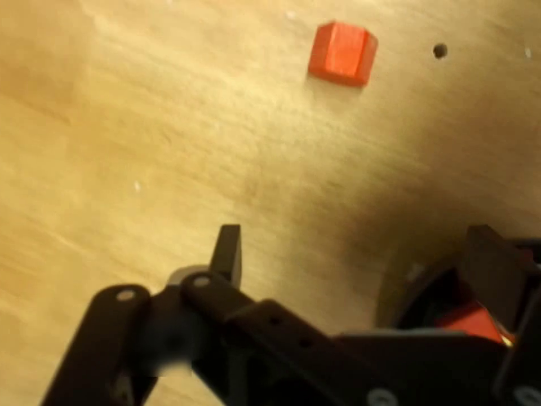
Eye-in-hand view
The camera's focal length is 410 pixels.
the block at <342, 56> or the spot at pixel <169, 159> in front: block at <342, 56>
depth to the spot at pixel <177, 258> (centimeters): 31
the spot at pixel <3, 307> to the block at <342, 56> straight line (centimeters): 31
